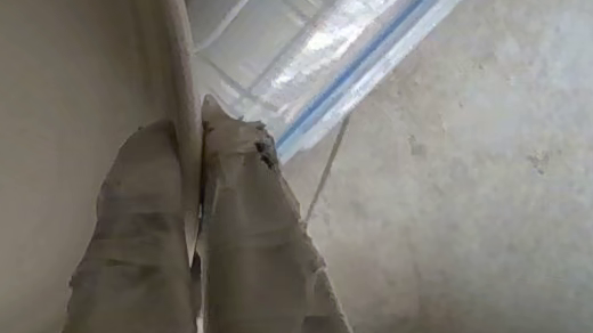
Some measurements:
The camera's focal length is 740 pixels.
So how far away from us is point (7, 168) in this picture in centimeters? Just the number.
16.2
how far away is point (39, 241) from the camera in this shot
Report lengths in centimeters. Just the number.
16.4
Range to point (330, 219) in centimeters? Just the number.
71.9
